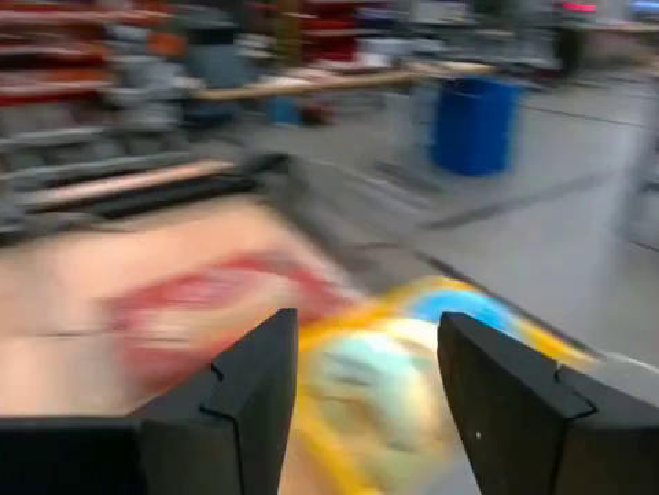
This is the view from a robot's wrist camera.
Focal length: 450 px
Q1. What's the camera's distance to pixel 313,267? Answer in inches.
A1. 18 in

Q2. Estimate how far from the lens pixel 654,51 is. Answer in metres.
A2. 5.12 m

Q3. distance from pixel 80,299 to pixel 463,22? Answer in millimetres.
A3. 5022 mm

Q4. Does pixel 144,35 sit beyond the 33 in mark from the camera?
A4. yes

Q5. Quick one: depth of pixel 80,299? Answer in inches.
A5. 16 in

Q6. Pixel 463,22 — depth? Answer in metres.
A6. 4.56 m

